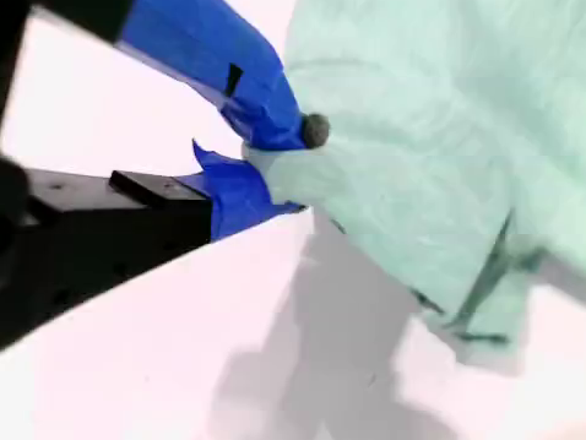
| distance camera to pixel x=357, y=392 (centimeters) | 16 |
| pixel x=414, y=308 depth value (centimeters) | 15 |
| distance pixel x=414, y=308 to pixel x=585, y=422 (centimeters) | 5 |
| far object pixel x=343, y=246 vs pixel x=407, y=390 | pixel x=343, y=246 |
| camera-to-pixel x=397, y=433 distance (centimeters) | 15 |
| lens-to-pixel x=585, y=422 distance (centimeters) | 11 |
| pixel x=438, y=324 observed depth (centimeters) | 14 |
